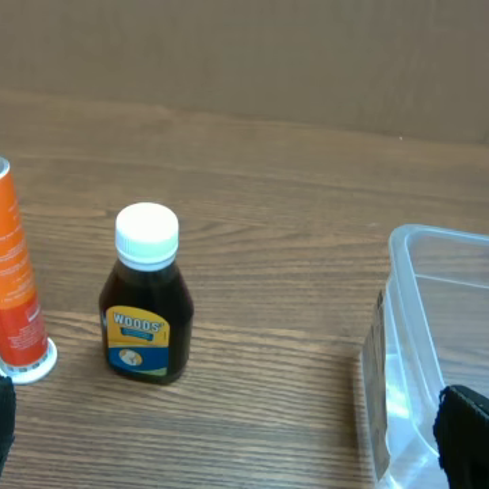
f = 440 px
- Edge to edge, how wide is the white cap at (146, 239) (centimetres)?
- Roughly 2.8 centimetres.
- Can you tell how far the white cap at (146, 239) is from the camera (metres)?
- Roughly 0.202 metres from the viewpoint.
